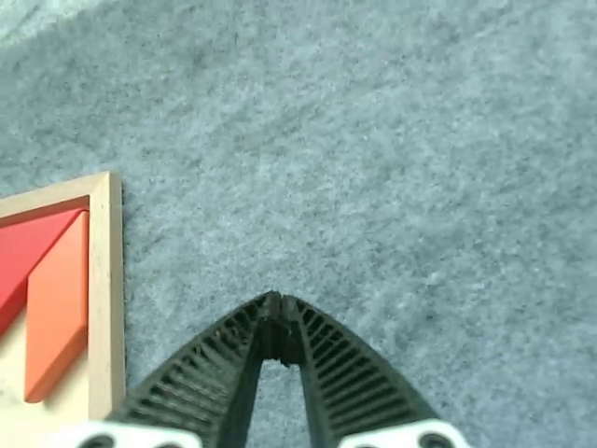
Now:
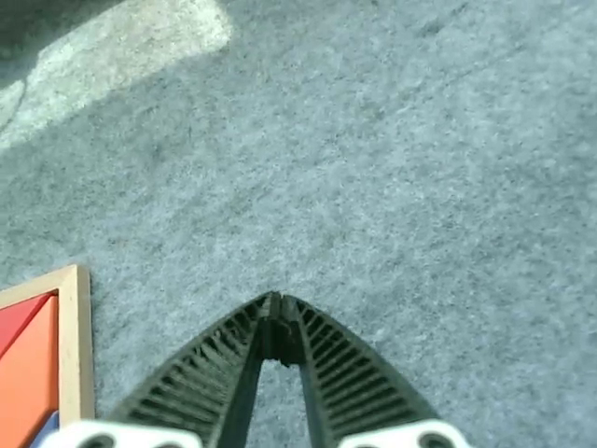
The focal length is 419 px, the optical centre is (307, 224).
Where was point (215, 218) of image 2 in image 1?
[260, 137]
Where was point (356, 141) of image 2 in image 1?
[425, 65]
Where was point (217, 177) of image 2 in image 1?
[264, 92]
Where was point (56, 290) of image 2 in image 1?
[87, 197]
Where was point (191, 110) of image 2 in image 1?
[239, 13]
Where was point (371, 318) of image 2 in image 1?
[426, 260]
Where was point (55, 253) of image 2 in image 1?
[85, 158]
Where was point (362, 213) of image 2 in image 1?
[425, 145]
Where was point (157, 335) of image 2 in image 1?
[192, 254]
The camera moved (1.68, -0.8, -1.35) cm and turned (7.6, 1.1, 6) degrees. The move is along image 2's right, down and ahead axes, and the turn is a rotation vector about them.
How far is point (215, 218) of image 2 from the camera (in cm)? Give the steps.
Match in image 1: (260, 137)
Lens distortion: small
Corrected for the turn = (260, 137) rotated by (-7.6, -1.1, -6) degrees = (247, 199)
Parallax in x = 247 - 215 = 32 px
Pixels from centre = 247 - 307 = -60 px
Depth = (focal length * move right - pixels from centre * move ahead) / parallax = (419 * 1.68 - (-60) * (-1.35)) / 32 = (703.92 - 81) / 32 = 622.92 / 32 = 19.5 cm
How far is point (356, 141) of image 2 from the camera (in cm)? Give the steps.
Match in image 1: (425, 65)
Lens distortion: small
Corrected for the turn = (425, 65) rotated by (-7.6, -1.1, -6) degrees = (398, 116)
Parallax in x = 398 - 356 = 42 px
Pixels from centre = 398 - 307 = 91 px
Depth = (focal length * move right - pixels from centre * move ahead) / parallax = (419 * 1.68 - 91 * (-1.35)) / 42 = (703.92 - (-122.85)) / 42 = 826.77 / 42 = 19.7 cm
